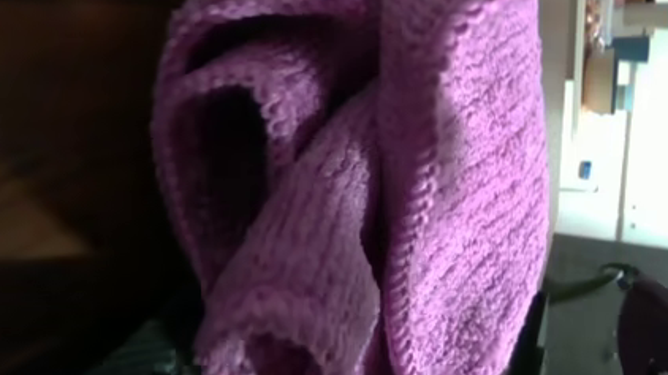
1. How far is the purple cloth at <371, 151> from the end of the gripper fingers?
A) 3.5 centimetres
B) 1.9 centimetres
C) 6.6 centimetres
A
